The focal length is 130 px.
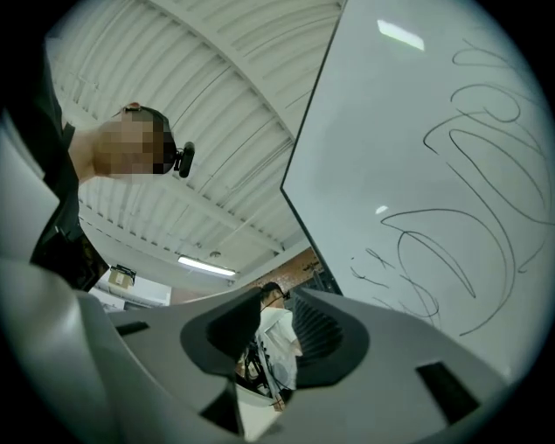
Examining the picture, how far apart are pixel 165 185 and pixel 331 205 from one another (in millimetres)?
1853

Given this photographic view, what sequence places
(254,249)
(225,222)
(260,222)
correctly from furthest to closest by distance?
(254,249)
(260,222)
(225,222)

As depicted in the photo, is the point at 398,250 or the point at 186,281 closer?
the point at 398,250

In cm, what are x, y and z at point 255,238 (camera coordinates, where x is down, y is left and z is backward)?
(30.7, 41.4, -246.4)

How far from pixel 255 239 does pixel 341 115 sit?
2.39 m

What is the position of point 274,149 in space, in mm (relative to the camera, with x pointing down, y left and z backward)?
(-944, 33, -1597)

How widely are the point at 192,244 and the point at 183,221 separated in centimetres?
61.9

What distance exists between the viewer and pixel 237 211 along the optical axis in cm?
211.9

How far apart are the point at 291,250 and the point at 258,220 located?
3.458 feet

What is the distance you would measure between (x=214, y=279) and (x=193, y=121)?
11.882ft

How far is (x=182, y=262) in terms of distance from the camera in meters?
1.94

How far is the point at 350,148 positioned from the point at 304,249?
2.58 meters

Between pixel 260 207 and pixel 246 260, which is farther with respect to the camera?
pixel 246 260

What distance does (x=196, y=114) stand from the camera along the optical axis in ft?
3.46

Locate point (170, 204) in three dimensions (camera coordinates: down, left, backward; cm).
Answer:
(-26.9, 160.0, -165.2)

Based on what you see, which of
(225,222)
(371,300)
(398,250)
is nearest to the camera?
(398,250)

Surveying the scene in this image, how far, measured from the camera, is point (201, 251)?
2534 millimetres

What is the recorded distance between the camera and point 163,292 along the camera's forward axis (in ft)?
10.33

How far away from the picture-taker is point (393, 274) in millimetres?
170

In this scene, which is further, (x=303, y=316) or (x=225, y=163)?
(x=225, y=163)

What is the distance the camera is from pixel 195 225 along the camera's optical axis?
80.58 inches

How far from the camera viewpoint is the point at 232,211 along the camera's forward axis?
6.910 ft

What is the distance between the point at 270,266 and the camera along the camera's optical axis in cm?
305.2
